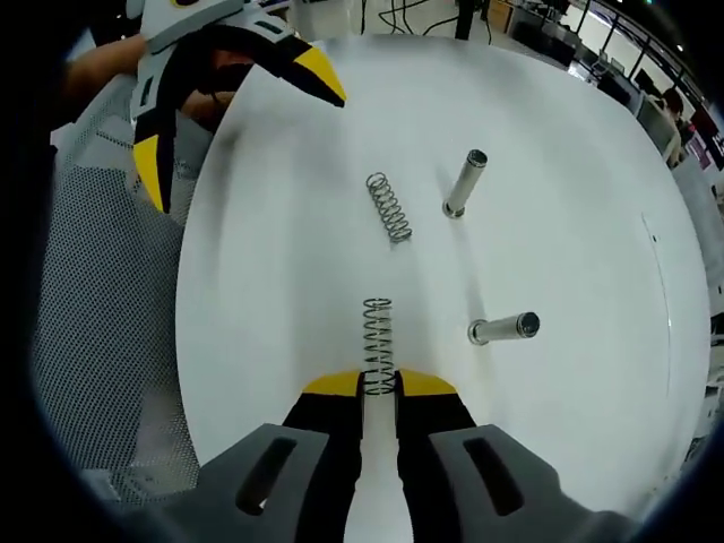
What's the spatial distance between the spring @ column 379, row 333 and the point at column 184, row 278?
Straight line: 16.4 cm.
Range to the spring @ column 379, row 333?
14.2 cm or so.
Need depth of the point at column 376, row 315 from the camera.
It's roughly 14.5 cm from the lens.
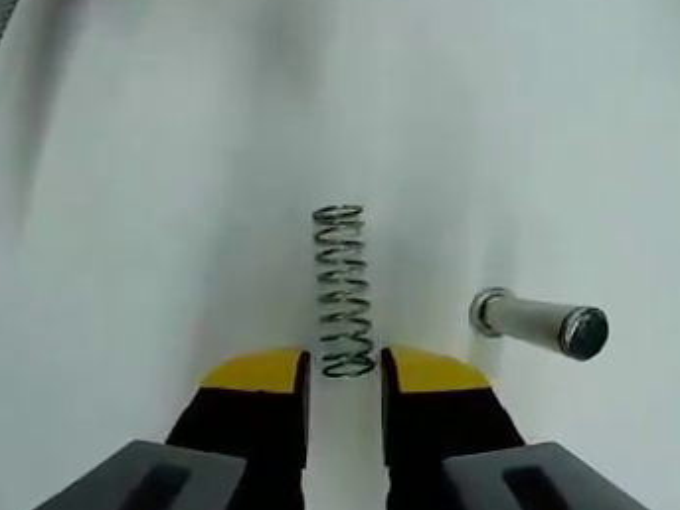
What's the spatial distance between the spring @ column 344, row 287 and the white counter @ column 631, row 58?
Straight line: 15.9 cm.
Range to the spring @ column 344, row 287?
13.2 cm or so.
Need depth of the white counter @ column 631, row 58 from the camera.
It's roughly 14.0 cm from the lens.
